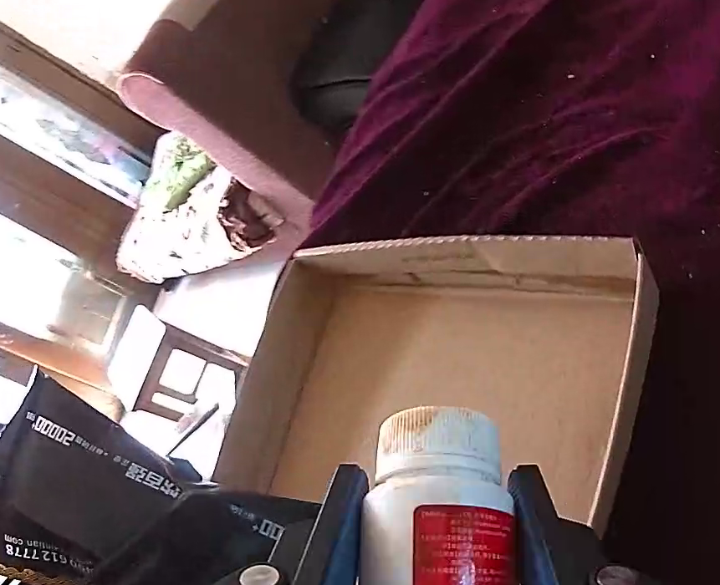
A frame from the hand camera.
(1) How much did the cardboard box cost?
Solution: Can't tell from the photo.
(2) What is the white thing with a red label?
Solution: A plastic bottle with a screw cap.
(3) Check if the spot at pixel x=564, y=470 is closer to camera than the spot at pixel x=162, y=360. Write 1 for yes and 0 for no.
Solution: 1
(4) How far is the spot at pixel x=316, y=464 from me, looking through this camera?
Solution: 269 mm
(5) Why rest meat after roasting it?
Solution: Resting lets the juices settle back into the meat, so it stays moist when cut.
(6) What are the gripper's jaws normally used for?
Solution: They are used for grasping and holding objects.
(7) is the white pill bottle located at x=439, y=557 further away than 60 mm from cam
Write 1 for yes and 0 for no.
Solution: 1
